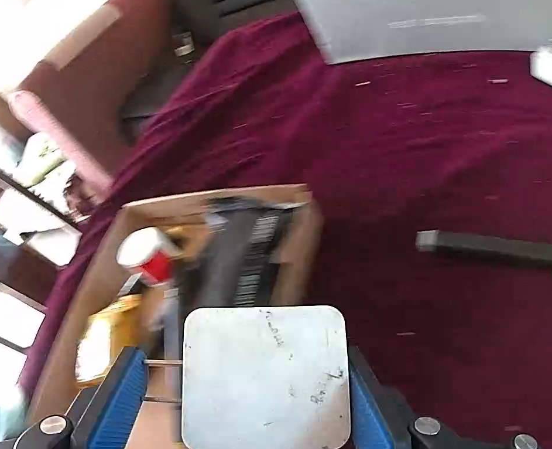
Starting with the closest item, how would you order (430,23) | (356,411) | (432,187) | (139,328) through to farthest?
(356,411), (432,187), (139,328), (430,23)

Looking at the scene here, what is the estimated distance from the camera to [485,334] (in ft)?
0.59

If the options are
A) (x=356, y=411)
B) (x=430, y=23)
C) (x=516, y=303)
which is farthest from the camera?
(x=430, y=23)

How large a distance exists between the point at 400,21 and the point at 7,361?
2.35m

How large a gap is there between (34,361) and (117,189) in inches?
9.09

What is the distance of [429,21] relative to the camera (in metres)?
0.31

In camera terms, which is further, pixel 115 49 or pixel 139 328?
pixel 115 49

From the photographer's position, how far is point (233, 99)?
42.8 cm

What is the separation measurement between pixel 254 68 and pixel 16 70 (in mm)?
2776

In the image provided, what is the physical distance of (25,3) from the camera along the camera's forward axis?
1596 mm

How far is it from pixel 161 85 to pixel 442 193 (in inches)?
50.83

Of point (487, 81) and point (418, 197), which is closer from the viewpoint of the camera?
point (418, 197)

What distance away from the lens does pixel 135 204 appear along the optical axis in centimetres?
33.4

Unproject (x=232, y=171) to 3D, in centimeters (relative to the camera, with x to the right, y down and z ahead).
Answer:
(-4.3, -5.4, 36.1)

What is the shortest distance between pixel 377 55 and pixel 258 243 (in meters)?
0.28

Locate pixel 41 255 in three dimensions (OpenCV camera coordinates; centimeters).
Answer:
(-57.3, 6.5, 75.4)

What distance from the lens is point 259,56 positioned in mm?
512

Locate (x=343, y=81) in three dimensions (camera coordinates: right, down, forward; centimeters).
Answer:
(7.6, -15.7, 37.0)

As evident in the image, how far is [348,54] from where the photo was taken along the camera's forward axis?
1.251 ft

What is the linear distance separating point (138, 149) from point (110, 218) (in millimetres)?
123

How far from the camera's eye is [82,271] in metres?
0.36

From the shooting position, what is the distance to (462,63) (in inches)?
12.31

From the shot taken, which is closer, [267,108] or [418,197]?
[418,197]
